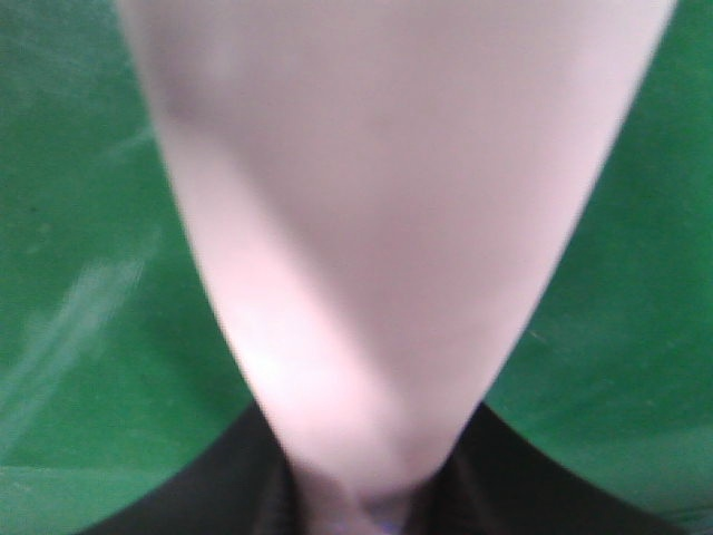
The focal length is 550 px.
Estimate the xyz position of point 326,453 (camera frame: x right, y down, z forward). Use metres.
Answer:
(-0.005, 0.033, 0.089)

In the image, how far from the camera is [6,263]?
141 mm

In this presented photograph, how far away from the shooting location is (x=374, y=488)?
8.4cm

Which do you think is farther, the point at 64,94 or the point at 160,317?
the point at 160,317

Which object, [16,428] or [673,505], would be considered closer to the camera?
[16,428]

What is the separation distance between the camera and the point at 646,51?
0.377 ft

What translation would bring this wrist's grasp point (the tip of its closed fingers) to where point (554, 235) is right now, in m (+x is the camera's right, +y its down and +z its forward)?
(0.047, -0.033, 0.013)

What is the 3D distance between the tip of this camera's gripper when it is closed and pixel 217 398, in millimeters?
62

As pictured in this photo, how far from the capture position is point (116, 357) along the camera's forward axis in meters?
0.15

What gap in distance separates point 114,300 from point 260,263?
71 millimetres

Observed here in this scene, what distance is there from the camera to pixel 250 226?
0.09m

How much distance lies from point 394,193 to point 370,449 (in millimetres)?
37

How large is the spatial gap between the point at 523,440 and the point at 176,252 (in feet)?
0.31

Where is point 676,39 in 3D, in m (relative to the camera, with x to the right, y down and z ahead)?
(0.066, -0.044, 0.115)

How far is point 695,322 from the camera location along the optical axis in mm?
151

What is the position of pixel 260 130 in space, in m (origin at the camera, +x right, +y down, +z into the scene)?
(-0.017, -0.021, 0.096)

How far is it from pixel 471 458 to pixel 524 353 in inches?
3.47

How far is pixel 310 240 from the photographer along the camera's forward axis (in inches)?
3.21

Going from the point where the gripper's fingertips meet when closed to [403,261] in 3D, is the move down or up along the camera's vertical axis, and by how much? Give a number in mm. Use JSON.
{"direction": "up", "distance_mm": 28}

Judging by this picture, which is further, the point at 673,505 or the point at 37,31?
the point at 673,505

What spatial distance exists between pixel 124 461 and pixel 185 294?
70 mm

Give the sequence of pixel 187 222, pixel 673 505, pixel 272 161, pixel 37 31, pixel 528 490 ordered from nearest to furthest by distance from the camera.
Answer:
1. pixel 528 490
2. pixel 272 161
3. pixel 37 31
4. pixel 187 222
5. pixel 673 505

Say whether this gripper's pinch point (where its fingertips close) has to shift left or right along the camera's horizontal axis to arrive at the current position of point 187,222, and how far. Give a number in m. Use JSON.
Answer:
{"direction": "left", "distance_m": 0.042}

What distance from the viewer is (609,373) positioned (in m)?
0.16

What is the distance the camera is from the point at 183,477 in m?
0.07

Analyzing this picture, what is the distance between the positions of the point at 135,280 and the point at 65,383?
4.4 centimetres

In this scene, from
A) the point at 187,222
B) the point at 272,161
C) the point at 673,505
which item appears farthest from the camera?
the point at 673,505
